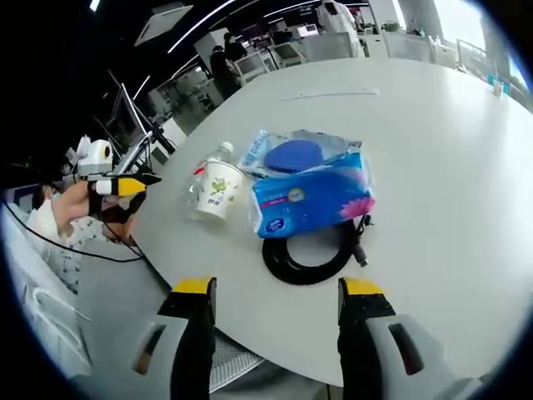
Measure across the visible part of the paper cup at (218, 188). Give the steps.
Actual span ≈ 5.9 cm
Opposite edges: (201, 183), (237, 195)
Apparent span = √((237 − 201)² + (195 − 183)²) = 38 px
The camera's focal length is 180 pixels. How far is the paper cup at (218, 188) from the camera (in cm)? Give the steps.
Depth = focal length × actual span ÷ apparent span = 180 × 5.9 ÷ 38 = 27.9 cm
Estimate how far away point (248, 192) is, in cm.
29.3
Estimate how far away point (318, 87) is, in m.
0.466
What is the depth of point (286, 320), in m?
0.155
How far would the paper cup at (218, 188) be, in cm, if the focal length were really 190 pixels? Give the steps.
Depth = focal length × actual span ÷ apparent span = 190 × 5.9 ÷ 38 = 29.5 cm
